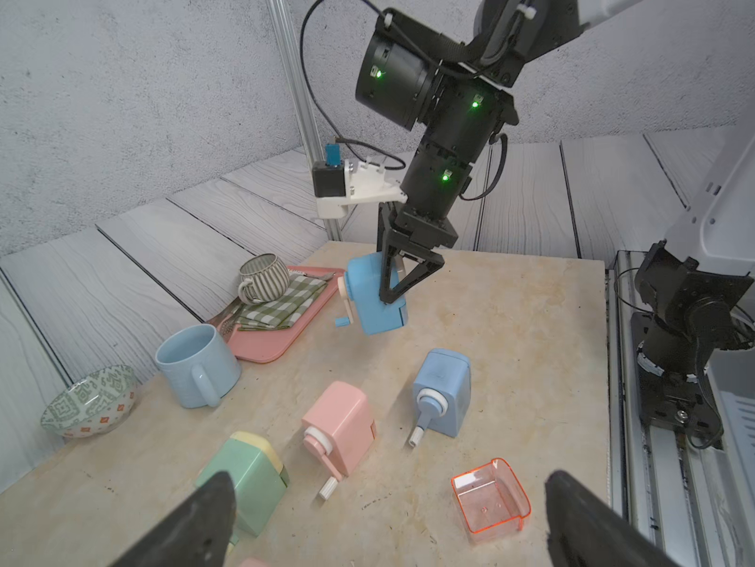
The distance between the camera and the bright blue pencil sharpener seen at (372, 294) comes out to 35.9 centimetres.
The physical width of the tray seen at (490, 500) comes out to 6.6 centimetres.
The tray seen at (490, 500) and the bright blue pencil sharpener seen at (372, 294) are 23.0 centimetres apart.
